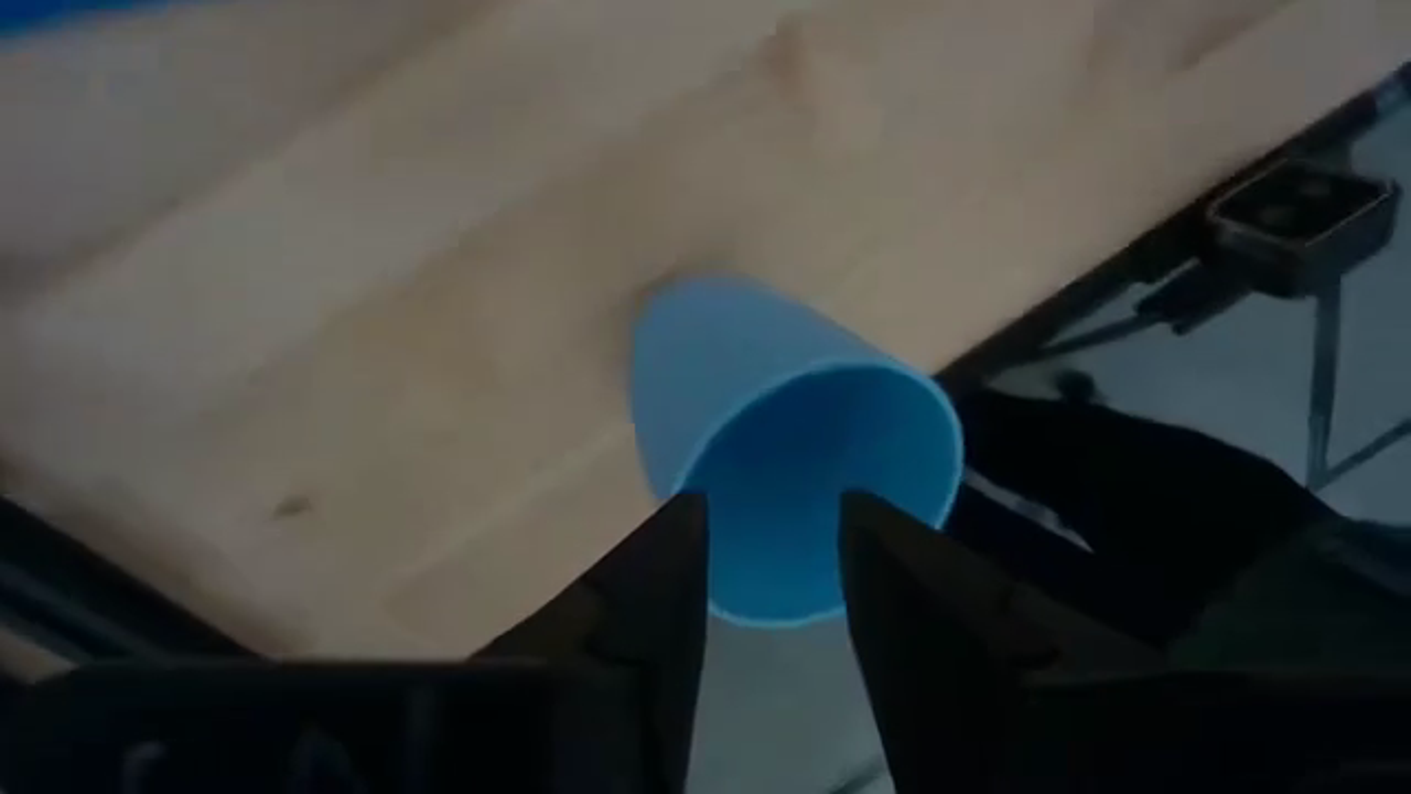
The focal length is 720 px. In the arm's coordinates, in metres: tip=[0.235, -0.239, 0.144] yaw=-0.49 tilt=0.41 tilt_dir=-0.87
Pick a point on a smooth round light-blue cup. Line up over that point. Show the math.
Smooth round light-blue cup: pixel (785, 417)
Where the gripper would land: (566, 255)
Offset right in the image ≈ 0.057 m
Offset up in the image ≈ -0.047 m
Image right, in the arm's axes = (cos(yaw), sin(yaw)) = (cos(-0.49), sin(-0.49)) = (0.882, -0.471)
Image up, in the arm's axes = (-sin(yaw), cos(yaw)) = (0.471, 0.882)
Move = offset right × image right + offset up × image up = 0.057 × (0.882, -0.471) + (-0.047) × (0.471, 0.882) = (0.028, -0.068) m
Target = tip + move = (0.235, -0.239) + (0.028, -0.068) = (0.263, -0.307) m
Length of the move = √(0.028² + (-0.068)²) = 0.074 m
Lined up before moving (within 0.02 m)? 0.074 ≥ 0.02, so no
